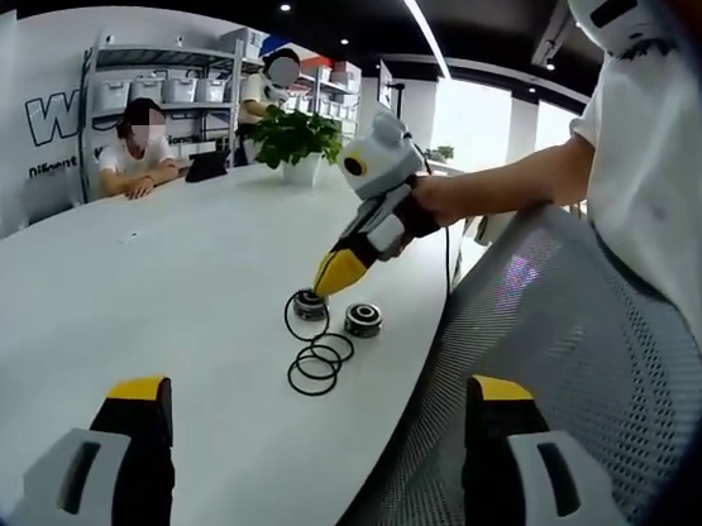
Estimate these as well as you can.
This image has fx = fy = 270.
camera-to-leafy plant at 290,135 distance	83.4 cm.
distance camera to the surface at 291,247	46.3 cm.
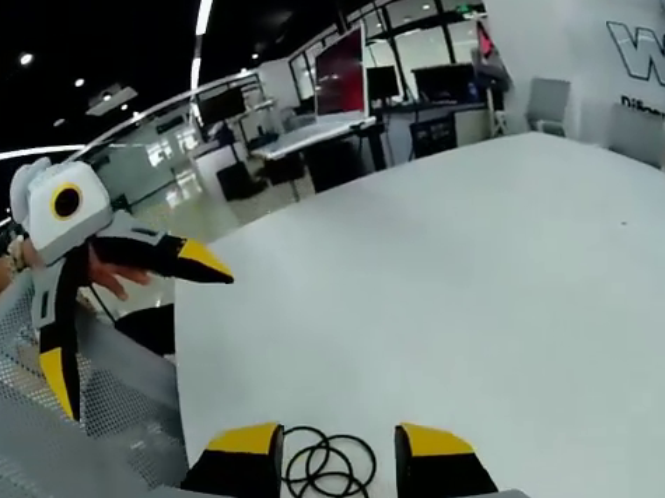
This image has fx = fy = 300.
camera-to-surface at 256,293 distance	33.6 cm.
distance camera to the surface at 531,400	14.6 cm.
